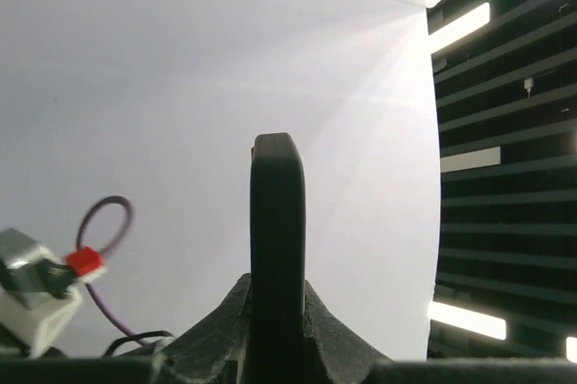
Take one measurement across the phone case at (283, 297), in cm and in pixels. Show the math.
Actual size ~ 1.2 cm
Endpoints: (250, 297), (304, 298)
Size in the image = sqrt((304 - 250)**2 + (298 - 297)**2) = 54 px
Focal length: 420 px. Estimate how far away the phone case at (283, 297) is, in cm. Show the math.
Distance from the camera = focal length * actual size / size in the image = 420 * 1.2 / 54 = 9.3 cm
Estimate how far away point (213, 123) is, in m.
0.802
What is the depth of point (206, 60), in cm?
79.3
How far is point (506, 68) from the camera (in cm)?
228.4
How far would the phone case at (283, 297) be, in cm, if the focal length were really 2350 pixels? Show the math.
Distance from the camera = focal length * actual size / size in the image = 2350 * 1.2 / 54 = 52.2 cm
